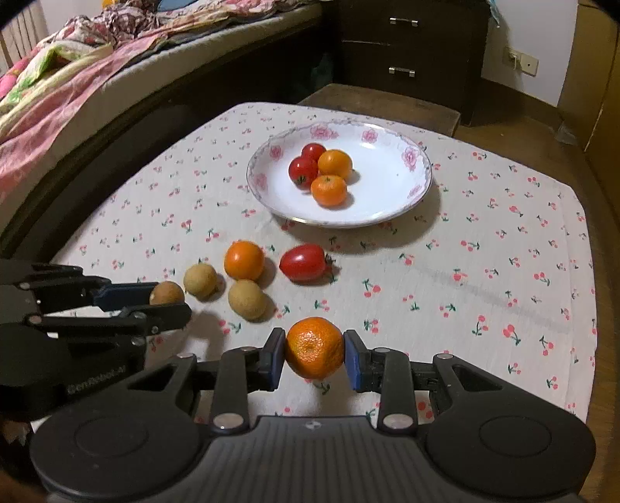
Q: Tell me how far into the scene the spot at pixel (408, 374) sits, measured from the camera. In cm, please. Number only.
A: 8
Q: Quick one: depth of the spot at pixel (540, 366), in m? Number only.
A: 0.17
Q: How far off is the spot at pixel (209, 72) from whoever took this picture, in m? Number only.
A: 0.47
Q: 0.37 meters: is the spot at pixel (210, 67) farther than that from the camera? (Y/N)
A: Y
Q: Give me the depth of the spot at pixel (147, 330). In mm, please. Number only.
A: 144
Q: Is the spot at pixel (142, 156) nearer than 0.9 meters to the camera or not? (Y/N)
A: Y
